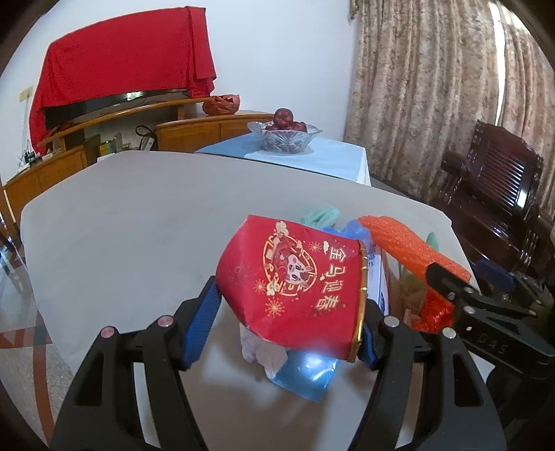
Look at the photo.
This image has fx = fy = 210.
The blue leaflet located at column 305, row 375 — depth? [mm] Answer in JSON. Answer: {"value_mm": 141}
Depth-wise, which is further back, the grey table located at column 139, row 215 or the red paper cup located at column 295, row 281? Answer in JSON. Answer: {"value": "grey table"}
I want to know how far the spot at column 349, row 290 is from the camera. [mm] Answer in JSON. Answer: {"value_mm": 95}
What's the camera's distance to the spot at column 375, row 353? [mm] Answer in JSON. Answer: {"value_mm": 62}
From the camera, how far is the spot at column 384, row 327? [mm] Answer in JSON. Answer: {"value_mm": 70}
How far is the spot at column 297, row 64 from me, looking through this camera? [mm] Answer in JSON. Answer: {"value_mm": 1606}
Tell me the distance between the red paper cup located at column 295, row 281 and the spot at column 305, row 316. [mm] Answer in JSON. Answer: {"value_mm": 21}
From the camera, how far is the spot at column 375, row 120? [mm] Answer in JSON. Answer: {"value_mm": 1920}
